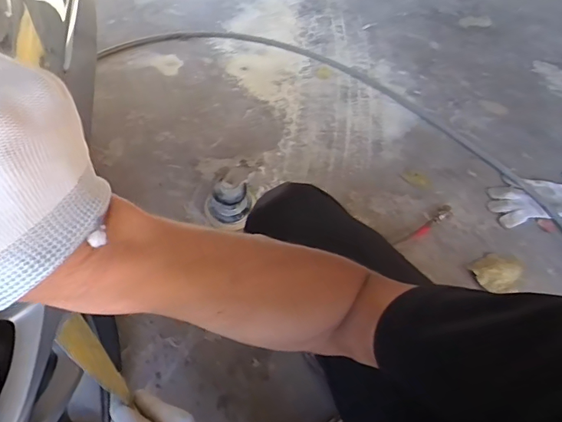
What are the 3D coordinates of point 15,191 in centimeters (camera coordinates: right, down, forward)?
(-9.4, -0.7, 15.6)

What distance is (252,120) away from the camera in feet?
3.767

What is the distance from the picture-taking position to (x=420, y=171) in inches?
43.44

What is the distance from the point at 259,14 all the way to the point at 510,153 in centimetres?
84.0

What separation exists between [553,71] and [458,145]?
0.439m

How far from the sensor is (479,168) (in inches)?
43.70

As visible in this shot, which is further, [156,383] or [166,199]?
[166,199]

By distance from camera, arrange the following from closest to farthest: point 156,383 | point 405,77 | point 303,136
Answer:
point 156,383
point 303,136
point 405,77

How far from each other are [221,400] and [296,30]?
1020mm

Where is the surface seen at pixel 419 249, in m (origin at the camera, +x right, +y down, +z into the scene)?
(0.296, 0.083, 0.984)

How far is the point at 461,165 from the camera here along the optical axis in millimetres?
1122

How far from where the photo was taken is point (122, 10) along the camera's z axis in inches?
54.33

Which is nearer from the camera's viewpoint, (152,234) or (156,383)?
(152,234)

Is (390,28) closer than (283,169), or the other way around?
(283,169)

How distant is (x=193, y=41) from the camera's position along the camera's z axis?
129.3 centimetres

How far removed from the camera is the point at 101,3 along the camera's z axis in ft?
4.486

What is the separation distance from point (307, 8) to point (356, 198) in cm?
72.0

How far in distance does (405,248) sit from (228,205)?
392 millimetres

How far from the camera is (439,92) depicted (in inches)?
50.40

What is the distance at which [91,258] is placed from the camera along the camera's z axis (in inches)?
7.81

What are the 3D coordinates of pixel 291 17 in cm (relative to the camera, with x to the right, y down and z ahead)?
(3.3, -61.8, 144.7)

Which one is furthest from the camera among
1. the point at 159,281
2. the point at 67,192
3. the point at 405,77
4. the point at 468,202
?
the point at 405,77

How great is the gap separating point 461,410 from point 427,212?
2.039ft
